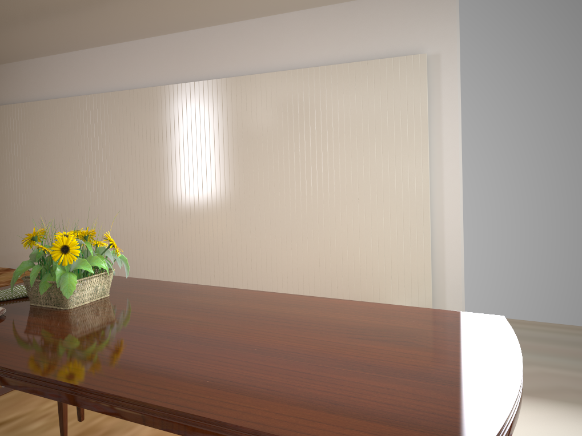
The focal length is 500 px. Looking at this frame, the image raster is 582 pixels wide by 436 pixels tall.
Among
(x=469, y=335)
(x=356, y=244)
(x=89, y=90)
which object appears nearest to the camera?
(x=469, y=335)

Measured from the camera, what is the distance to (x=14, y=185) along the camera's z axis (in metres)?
5.94

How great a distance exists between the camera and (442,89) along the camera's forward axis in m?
3.70

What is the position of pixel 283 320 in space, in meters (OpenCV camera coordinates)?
(-0.02, 0.26, 1.34)

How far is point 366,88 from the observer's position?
153 inches

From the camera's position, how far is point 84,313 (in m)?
1.45

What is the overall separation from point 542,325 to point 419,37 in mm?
2236

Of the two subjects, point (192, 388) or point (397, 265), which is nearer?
point (192, 388)

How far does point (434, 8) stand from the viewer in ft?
12.0

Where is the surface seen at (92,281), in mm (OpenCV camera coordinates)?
(-604, 191, 1556)

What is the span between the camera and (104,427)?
2.36 m

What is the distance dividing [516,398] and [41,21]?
465 centimetres

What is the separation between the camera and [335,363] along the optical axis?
3.45 feet

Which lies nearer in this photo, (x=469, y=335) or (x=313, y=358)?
(x=313, y=358)

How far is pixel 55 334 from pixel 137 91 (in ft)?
13.4

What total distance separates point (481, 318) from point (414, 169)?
260 centimetres

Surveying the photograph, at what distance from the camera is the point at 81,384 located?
0.99m

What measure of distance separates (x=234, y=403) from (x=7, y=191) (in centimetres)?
610

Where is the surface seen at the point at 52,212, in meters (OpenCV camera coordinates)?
(-2.68, -0.07, 5.68)

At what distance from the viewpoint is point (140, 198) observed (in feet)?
16.6

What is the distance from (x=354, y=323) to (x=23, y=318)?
2.98 feet

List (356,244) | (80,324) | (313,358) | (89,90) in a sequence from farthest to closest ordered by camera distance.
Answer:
1. (89,90)
2. (356,244)
3. (80,324)
4. (313,358)

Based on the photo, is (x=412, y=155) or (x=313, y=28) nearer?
(x=412, y=155)
